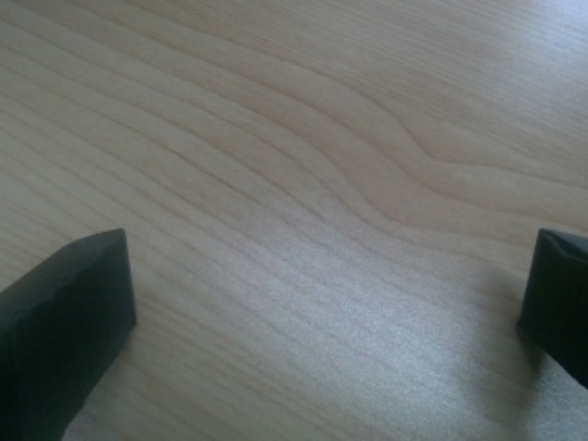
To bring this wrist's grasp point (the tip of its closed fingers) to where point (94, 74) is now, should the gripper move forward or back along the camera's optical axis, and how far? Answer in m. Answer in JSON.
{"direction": "forward", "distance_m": 0.021}

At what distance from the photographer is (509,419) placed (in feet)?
0.291

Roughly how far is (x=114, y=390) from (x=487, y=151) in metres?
0.119

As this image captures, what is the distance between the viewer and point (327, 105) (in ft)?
0.416

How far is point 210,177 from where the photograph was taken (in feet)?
0.380

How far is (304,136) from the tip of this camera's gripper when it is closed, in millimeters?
34

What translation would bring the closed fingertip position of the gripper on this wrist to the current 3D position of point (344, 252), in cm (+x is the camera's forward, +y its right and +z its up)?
(-0.7, 0.5, -0.2)

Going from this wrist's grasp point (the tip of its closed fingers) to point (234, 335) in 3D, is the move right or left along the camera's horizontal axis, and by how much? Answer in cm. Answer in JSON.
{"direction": "left", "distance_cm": 2.3}

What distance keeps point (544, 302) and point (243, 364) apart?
6.5 cm

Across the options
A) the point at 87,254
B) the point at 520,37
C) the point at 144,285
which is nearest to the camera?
the point at 87,254

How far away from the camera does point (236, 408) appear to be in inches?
3.54

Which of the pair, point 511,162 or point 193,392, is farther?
point 511,162

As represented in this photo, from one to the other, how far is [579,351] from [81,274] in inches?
3.45

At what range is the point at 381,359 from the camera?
94 mm

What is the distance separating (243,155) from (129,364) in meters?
0.064

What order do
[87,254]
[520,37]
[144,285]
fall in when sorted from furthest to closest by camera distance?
[520,37] → [144,285] → [87,254]

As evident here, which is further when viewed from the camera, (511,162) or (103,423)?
(511,162)

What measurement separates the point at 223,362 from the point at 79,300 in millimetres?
39

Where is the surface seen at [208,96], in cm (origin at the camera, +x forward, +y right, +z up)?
(12.9, -2.8, 4.0)

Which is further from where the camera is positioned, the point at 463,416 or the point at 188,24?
the point at 188,24

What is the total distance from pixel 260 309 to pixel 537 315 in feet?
0.198

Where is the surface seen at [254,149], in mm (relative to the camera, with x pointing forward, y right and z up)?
(120, -12, 21)

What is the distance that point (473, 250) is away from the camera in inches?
4.16

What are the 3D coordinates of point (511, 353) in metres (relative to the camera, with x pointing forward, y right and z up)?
(0.095, 0.052, -0.032)

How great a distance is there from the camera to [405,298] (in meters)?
0.100

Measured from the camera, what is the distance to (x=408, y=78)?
5.18 inches

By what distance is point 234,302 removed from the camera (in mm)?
100
